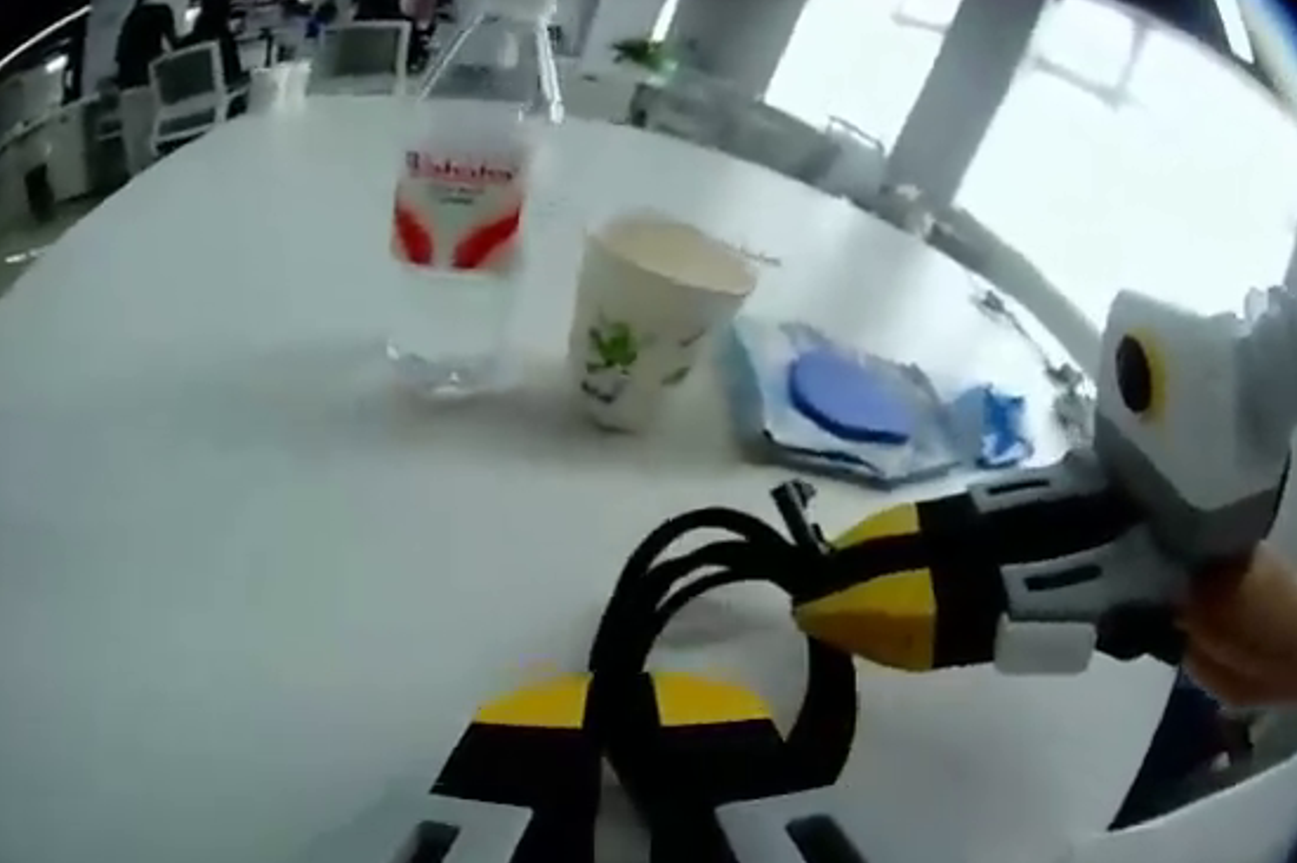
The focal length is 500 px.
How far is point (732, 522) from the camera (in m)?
0.162
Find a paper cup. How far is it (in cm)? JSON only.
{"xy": [659, 286], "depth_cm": 16.7}
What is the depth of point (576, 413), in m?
0.227
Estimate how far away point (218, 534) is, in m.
0.137
